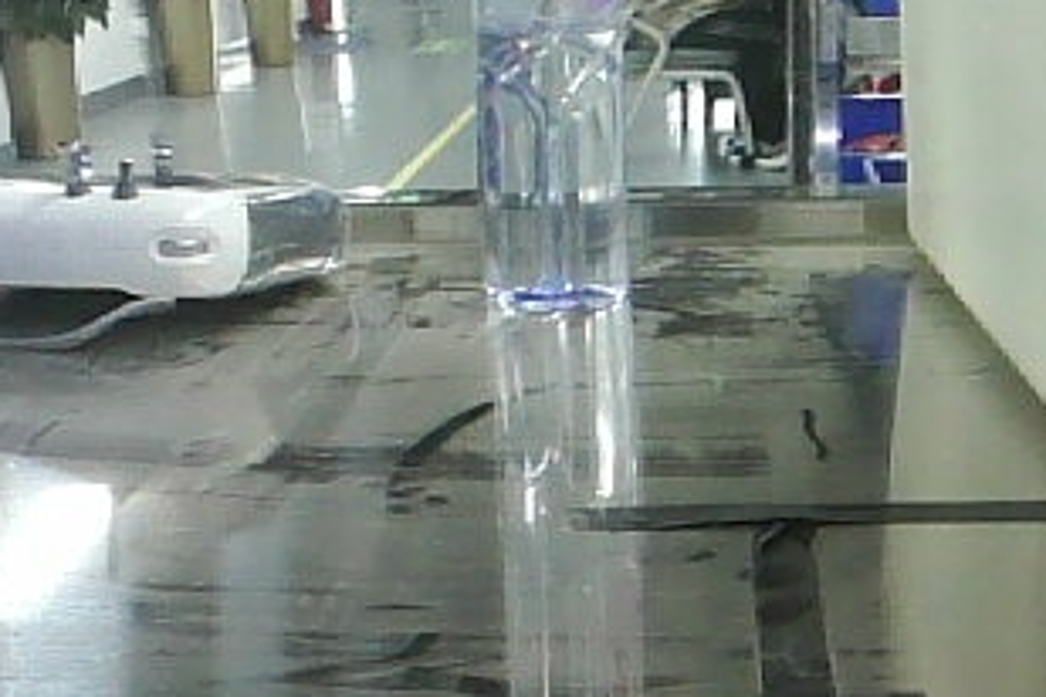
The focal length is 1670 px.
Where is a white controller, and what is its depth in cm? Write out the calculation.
Pixel: (106, 238)
Opposite edges: (97, 290), (102, 182)
Size in the image = sqrt((102 - 97)^2 + (290 - 182)^2) = 108 px
Real size: about 4.1 cm
Depth = focal length * real size / size in the image = 1670 * 4.1 / 108 = 63.4 cm
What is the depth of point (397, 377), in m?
0.59
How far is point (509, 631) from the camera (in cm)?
38.9
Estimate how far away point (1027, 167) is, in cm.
50.9
